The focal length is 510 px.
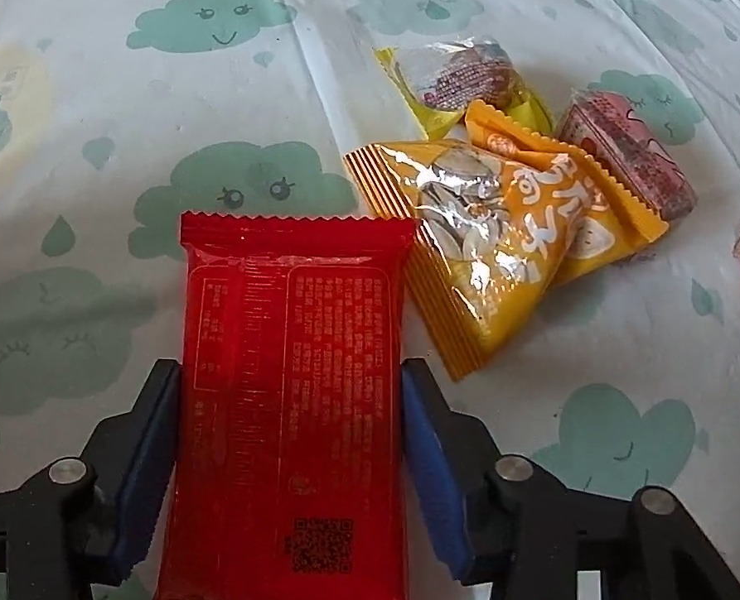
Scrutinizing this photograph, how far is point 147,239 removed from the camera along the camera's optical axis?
0.451 feet

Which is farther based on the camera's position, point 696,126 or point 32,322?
point 696,126

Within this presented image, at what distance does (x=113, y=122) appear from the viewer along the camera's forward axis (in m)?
0.152

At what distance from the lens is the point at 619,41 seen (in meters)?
0.208

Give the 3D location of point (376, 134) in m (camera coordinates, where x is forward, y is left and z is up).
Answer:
(0.163, -0.003, 0.054)

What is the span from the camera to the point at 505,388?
136mm

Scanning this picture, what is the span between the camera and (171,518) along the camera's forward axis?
0.101 metres

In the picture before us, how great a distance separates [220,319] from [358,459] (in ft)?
0.151

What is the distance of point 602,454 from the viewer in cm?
13.2

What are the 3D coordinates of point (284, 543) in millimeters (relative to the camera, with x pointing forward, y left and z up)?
(102, 17, -54)

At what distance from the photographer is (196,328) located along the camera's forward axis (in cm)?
11.6

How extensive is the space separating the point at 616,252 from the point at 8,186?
192 mm

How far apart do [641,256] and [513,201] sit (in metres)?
0.068

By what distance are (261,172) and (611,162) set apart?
10.8 cm

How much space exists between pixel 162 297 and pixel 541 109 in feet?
0.453

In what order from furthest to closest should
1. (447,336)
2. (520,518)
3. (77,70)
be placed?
1. (77,70)
2. (447,336)
3. (520,518)

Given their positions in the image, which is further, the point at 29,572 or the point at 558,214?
the point at 558,214

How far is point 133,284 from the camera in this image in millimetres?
132

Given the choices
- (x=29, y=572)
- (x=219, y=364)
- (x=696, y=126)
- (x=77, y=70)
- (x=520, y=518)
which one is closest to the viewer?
(x=29, y=572)

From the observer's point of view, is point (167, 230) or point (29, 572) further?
point (167, 230)

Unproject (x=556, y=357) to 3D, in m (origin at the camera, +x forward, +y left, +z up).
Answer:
(0.141, -0.054, -0.017)

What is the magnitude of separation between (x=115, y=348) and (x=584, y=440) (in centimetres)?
13.2

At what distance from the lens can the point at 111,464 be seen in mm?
77
